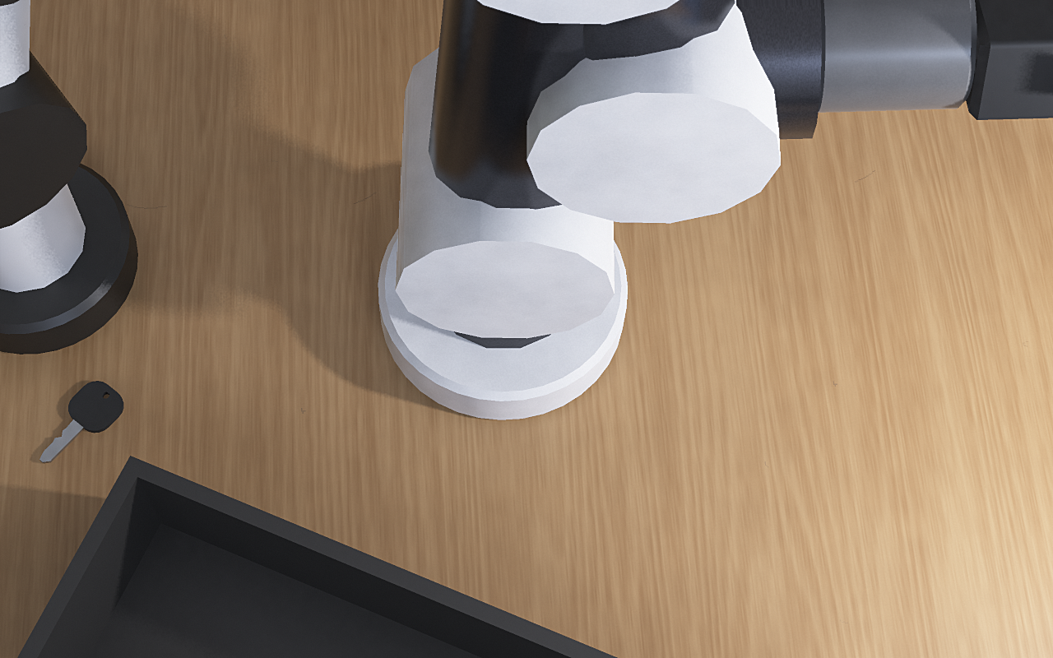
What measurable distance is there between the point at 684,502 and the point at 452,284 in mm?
205

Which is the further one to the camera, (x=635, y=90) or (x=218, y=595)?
(x=218, y=595)

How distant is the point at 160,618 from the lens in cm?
90.0

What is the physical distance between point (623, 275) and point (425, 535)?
0.608ft

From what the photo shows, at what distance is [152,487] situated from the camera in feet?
2.834

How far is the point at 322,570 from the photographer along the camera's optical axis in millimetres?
872

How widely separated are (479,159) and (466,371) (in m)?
0.194

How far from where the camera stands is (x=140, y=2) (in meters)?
1.075

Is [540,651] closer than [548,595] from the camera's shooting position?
Yes

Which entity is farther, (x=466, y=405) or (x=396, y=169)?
(x=396, y=169)

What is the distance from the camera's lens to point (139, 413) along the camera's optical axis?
95.4 cm

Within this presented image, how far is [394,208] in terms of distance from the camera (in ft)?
3.332

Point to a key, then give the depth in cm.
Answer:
(87, 415), 94.9 cm

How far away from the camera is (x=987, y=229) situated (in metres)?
1.021

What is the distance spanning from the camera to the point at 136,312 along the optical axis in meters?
0.981

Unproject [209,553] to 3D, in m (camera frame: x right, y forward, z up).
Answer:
(-0.172, 0.917, -0.122)

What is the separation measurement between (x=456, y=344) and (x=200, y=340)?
0.503ft

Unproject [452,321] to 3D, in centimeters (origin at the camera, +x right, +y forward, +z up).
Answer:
(-3.8, 86.7, 0.4)
